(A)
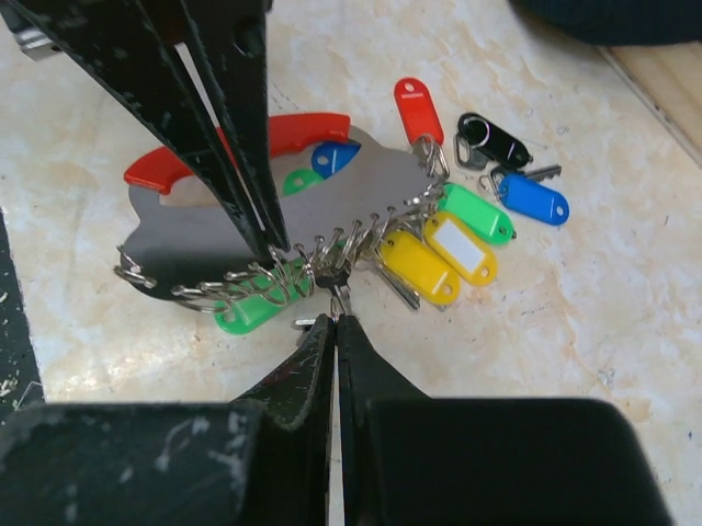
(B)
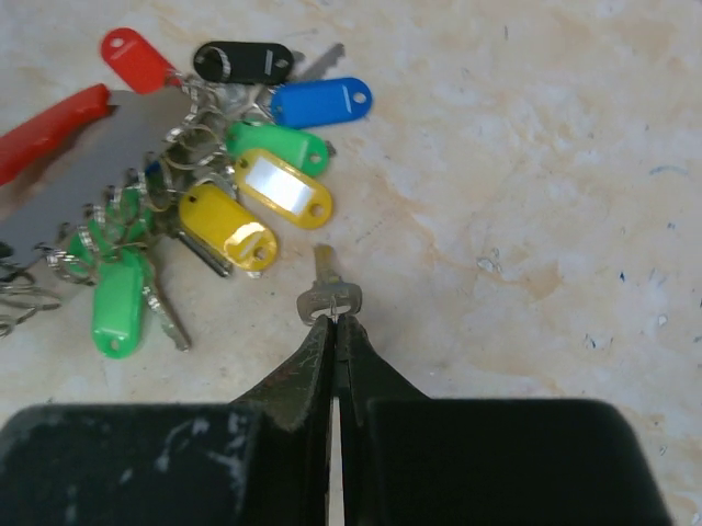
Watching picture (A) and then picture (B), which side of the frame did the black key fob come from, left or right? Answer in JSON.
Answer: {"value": "right"}
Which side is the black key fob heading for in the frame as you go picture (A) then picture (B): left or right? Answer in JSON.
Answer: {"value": "left"}
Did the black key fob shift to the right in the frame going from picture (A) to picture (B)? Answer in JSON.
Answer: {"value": "no"}
